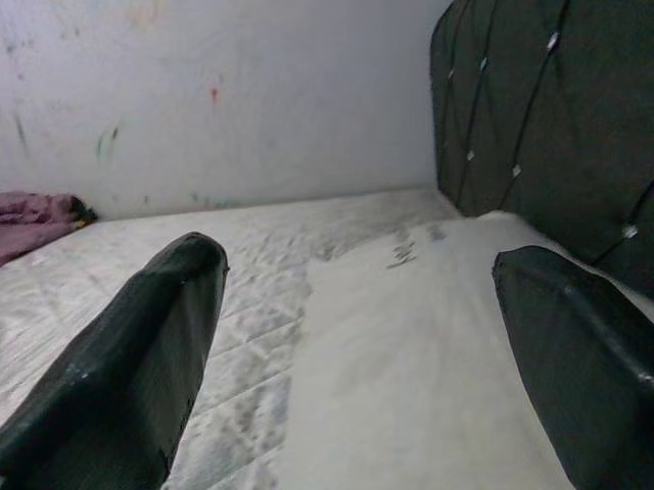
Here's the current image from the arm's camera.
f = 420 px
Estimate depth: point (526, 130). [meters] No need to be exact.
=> I'd estimate 0.61 meters.
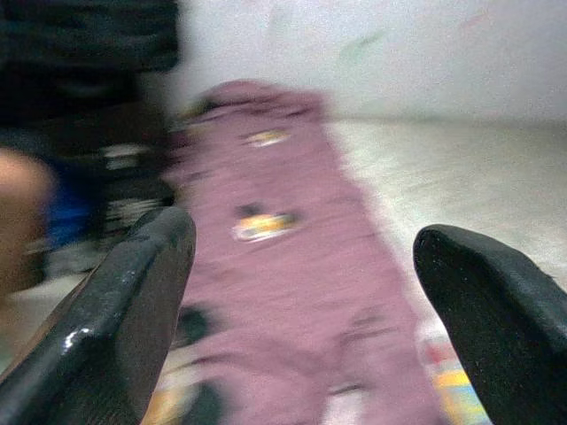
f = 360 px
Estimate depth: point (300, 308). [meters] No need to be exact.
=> I'd estimate 0.60 meters.
